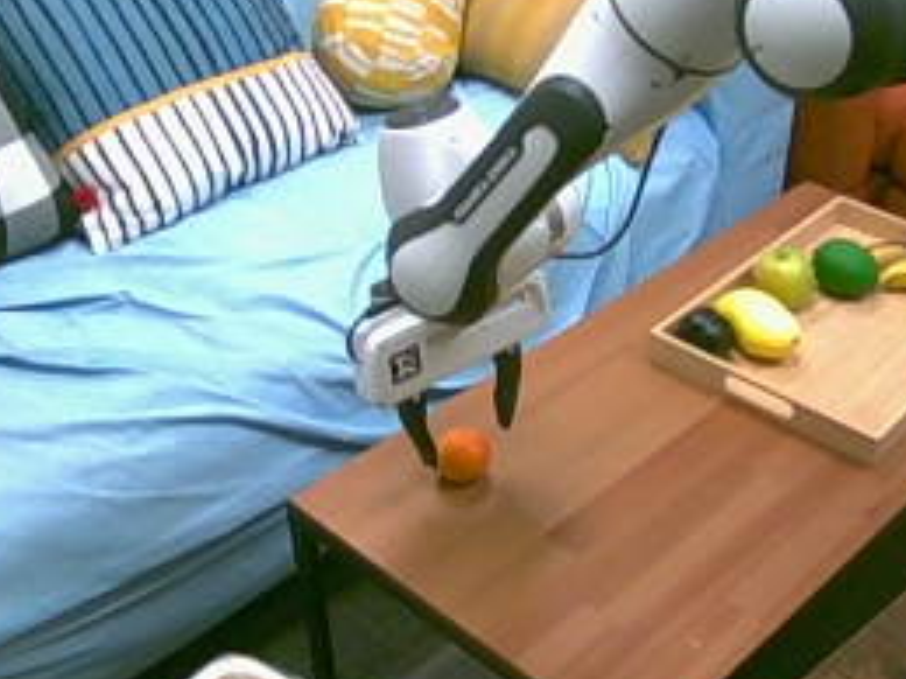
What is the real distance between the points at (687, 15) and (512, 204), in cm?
19.2
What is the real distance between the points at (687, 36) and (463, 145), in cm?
27.3
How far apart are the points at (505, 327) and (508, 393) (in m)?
0.079
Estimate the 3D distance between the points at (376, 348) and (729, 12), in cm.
46.1
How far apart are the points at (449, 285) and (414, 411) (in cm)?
24.3
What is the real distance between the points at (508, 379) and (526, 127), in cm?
40.2
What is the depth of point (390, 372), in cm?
122.4
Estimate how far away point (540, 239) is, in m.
1.109
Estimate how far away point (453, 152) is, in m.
1.135
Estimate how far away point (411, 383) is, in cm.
124.3
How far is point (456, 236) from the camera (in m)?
1.039
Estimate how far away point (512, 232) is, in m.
1.019
